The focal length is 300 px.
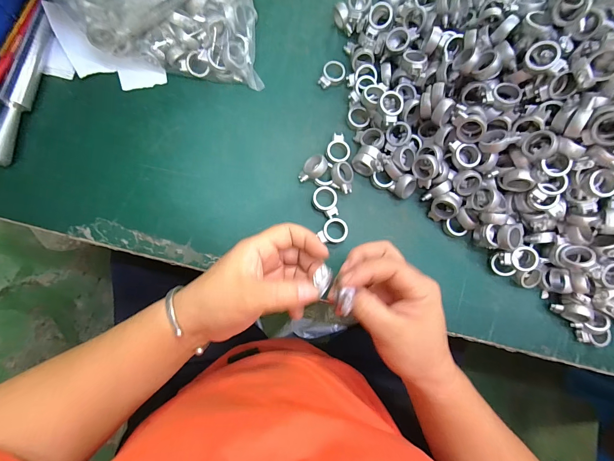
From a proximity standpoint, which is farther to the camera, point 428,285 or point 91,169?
point 91,169

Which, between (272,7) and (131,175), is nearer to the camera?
(131,175)

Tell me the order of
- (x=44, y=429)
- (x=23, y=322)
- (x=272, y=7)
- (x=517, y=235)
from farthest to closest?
(x=23, y=322) → (x=272, y=7) → (x=517, y=235) → (x=44, y=429)

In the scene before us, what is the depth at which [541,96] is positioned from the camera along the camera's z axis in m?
0.282

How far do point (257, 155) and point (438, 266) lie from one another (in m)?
0.232

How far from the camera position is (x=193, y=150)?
1.054 feet

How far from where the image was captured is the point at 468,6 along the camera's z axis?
32.9 centimetres

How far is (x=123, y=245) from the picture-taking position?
0.984 ft

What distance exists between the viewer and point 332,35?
36.0cm

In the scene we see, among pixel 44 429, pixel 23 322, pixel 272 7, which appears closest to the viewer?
pixel 44 429

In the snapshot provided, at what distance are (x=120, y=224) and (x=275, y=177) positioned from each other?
0.537ft

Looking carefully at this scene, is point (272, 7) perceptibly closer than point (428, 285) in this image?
No

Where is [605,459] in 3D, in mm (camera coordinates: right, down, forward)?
(810, 620, 816)

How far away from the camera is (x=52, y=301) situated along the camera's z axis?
3.159 ft

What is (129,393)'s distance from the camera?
231mm

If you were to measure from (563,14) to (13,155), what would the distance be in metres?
0.541

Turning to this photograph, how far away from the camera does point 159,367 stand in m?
0.234

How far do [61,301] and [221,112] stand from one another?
101.0cm

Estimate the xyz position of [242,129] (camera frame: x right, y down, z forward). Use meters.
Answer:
(-0.071, -0.111, 0.332)

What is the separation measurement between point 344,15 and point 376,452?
1.381 ft

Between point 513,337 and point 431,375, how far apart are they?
0.158 m

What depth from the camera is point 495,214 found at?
305 mm

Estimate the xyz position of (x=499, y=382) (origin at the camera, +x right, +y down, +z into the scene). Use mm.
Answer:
(667, 525, 1043)
